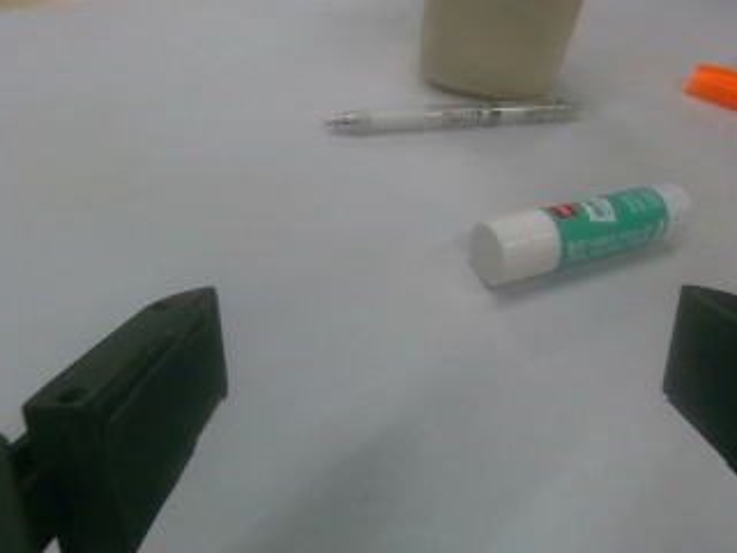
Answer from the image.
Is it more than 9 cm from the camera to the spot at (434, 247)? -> Yes
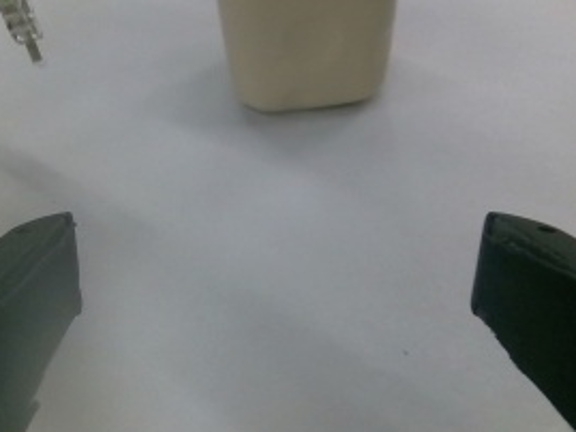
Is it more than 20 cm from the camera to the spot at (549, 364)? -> No
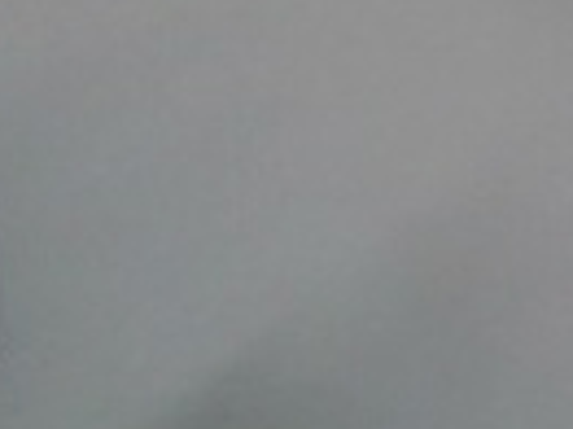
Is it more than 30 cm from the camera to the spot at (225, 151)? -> No
